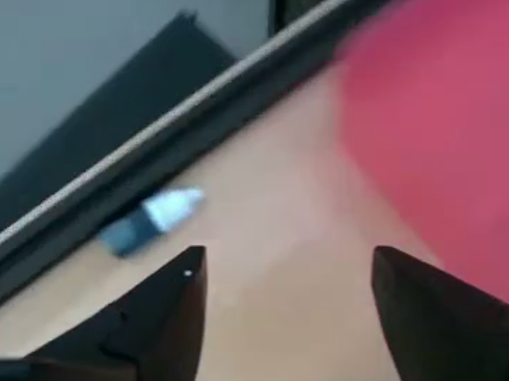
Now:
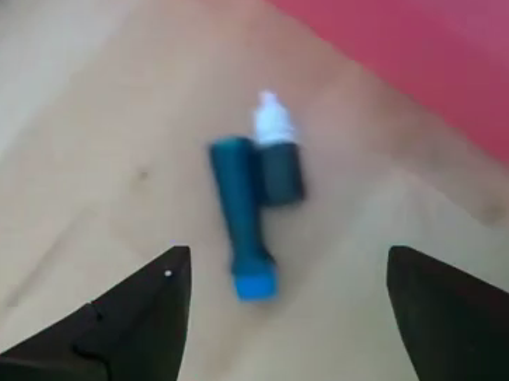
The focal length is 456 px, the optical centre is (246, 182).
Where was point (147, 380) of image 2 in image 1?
on the gripper
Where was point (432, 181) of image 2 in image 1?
out of view
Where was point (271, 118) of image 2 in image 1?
out of view
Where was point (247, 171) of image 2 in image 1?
out of view
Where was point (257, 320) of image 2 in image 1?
out of view
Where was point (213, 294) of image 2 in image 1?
out of view
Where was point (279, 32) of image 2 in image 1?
hidden
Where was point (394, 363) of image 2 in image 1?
out of view
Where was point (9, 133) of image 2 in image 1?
hidden
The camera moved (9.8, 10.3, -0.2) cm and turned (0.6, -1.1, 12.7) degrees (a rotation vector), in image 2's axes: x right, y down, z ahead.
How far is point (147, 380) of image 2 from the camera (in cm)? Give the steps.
In image 1: it moves with the camera, so can't triangulate
Depth by eye ≈ 7.5 cm
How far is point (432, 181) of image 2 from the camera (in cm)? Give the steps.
In image 1: out of view, so can't triangulate
Depth by eye ≈ 19.2 cm
